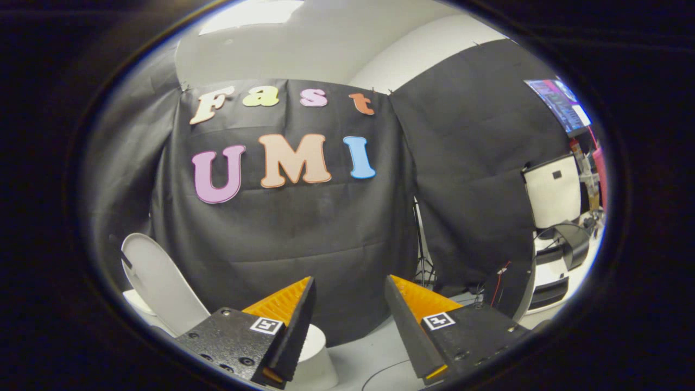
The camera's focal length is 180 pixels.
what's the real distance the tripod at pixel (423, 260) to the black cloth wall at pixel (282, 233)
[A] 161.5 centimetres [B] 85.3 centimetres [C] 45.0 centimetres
B

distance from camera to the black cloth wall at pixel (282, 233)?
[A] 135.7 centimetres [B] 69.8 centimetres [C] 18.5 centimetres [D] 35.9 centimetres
B

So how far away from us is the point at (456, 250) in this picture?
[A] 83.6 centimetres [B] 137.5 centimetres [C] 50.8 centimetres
A

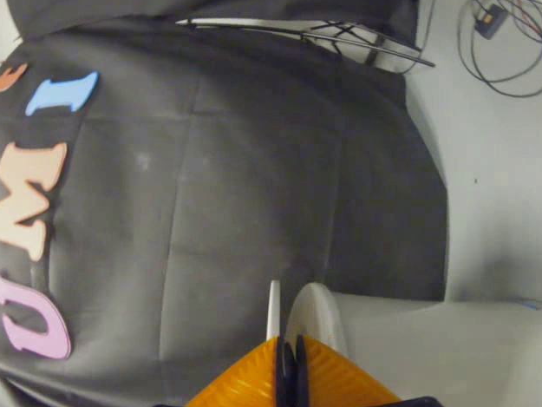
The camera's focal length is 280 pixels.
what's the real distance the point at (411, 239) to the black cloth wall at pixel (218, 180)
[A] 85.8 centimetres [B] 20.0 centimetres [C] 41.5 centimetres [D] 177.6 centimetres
C

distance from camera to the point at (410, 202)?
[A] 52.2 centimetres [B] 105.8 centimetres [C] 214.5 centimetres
A

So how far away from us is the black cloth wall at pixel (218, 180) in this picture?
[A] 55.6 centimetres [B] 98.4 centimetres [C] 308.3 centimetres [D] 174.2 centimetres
A

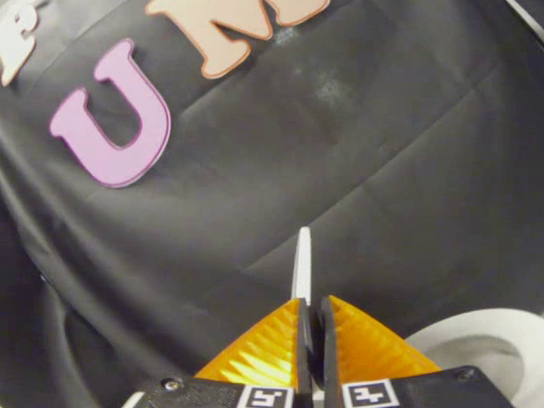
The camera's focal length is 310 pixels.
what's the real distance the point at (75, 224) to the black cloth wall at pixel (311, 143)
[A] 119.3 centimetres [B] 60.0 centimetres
B

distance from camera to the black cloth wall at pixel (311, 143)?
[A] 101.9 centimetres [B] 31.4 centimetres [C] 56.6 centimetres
C

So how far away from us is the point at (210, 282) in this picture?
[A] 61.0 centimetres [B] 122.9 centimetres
A

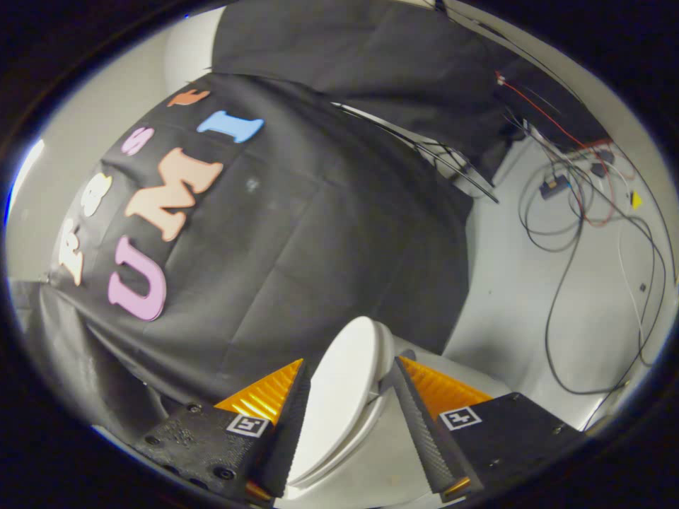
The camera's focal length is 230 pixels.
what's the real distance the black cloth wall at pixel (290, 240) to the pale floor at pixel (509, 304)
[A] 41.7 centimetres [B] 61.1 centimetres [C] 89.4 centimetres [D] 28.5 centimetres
B

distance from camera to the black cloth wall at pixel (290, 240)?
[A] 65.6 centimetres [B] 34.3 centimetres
A

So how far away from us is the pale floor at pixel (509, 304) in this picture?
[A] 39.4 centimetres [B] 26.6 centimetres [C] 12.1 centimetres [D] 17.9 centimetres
A

